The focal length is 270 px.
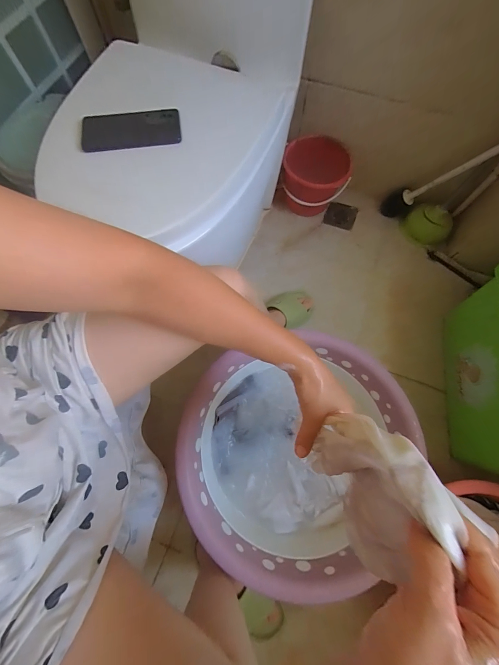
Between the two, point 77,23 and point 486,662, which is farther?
point 77,23

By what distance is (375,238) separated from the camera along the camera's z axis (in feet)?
3.107

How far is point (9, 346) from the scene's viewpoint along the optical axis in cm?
35.3

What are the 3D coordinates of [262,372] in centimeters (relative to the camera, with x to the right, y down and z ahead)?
(3.5, 10.5, 72.0)

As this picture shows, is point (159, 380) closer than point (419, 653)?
No

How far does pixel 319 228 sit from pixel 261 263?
0.239 meters

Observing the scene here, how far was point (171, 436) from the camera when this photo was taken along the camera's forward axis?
2.422ft

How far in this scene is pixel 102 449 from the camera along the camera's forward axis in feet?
1.387

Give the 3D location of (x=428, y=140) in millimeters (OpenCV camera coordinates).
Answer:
(547, -587, 839)

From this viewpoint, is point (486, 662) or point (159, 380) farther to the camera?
point (159, 380)

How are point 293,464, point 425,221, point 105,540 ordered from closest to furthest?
point 105,540, point 293,464, point 425,221

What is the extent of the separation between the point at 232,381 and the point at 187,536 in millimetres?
389

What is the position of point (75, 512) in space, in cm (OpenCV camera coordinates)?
(-21.9, 22.7, 34.6)

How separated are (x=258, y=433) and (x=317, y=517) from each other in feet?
0.742

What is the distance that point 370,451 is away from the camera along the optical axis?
9.25 inches

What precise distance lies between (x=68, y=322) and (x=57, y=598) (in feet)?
0.984

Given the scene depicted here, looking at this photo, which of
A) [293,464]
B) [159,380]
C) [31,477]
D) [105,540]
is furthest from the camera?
[159,380]

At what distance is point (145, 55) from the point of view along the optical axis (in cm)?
54.0

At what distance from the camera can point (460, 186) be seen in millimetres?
815

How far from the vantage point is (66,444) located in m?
0.360

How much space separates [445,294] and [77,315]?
983 mm

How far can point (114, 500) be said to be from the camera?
1.358 feet

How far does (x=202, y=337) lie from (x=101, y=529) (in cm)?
31.1
